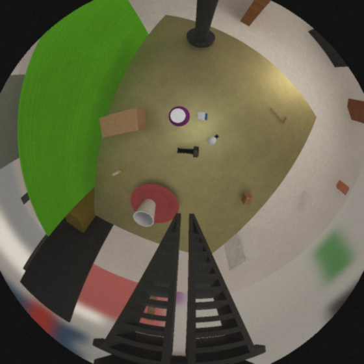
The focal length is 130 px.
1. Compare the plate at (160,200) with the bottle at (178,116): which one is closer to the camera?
That would be the bottle.
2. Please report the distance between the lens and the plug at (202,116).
That's 338 mm.
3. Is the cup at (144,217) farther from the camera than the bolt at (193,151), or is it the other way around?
Looks like the cup.
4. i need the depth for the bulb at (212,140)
Depth: 356 mm.
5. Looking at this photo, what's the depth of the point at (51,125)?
It's 214 mm away.
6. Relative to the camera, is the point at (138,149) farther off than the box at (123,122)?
Yes
